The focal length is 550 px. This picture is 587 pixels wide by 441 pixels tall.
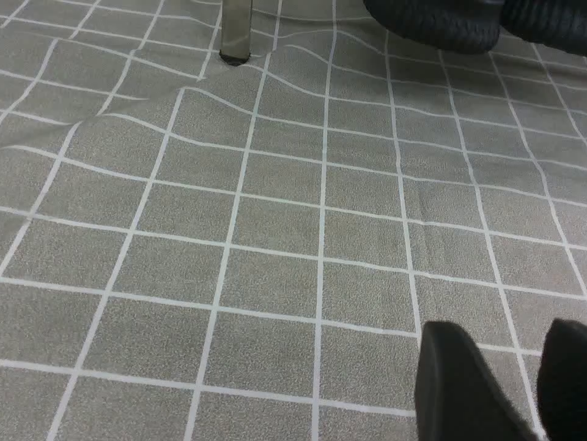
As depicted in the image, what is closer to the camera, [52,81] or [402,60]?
[52,81]

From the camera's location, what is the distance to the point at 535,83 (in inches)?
18.44

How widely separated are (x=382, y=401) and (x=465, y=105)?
10.59 inches

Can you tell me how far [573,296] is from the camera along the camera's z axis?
29.7cm

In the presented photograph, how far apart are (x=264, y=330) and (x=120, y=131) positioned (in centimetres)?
15.9

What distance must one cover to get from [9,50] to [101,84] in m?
0.068

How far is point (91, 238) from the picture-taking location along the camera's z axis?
0.274 meters

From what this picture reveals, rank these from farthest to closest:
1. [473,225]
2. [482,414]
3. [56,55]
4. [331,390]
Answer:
[56,55]
[473,225]
[331,390]
[482,414]

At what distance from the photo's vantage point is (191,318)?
24.9cm

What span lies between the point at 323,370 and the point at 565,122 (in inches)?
12.15

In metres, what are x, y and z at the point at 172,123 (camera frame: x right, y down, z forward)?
(-0.076, -0.061, 0.346)

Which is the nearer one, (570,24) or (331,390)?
(331,390)

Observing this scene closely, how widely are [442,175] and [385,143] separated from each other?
44mm

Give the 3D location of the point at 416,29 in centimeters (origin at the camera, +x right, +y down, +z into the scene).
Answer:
(7.8, -12.1, 35.1)

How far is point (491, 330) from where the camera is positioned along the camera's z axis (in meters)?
0.271

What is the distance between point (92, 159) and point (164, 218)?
6.0 centimetres

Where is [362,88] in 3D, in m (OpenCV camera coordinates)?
(0.052, -0.099, 0.417)

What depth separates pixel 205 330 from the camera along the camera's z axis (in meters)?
0.246

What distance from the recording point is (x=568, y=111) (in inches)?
17.50

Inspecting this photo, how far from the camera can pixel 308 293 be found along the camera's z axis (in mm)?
270

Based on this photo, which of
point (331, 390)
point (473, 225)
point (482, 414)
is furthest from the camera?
point (473, 225)

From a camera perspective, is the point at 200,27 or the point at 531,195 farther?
the point at 200,27

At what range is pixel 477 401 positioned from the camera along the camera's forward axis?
8.7 cm
